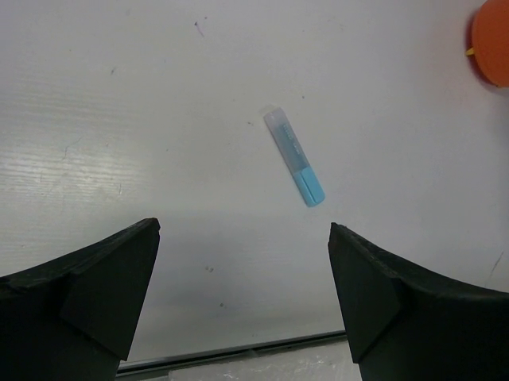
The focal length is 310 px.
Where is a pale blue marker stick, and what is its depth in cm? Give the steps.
Location: (308, 184)
Edges: (271, 111), (318, 203)
Span in the image = √((318 - 271)² + (203 - 111)²) = 103 px
Real span ≈ 11.5 cm
Distance from the camera = focal length × real span / span in the image = 310 × 11.5 / 103 = 34.6 cm
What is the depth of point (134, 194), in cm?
29.2
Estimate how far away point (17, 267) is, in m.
0.255
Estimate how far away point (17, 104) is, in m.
0.258
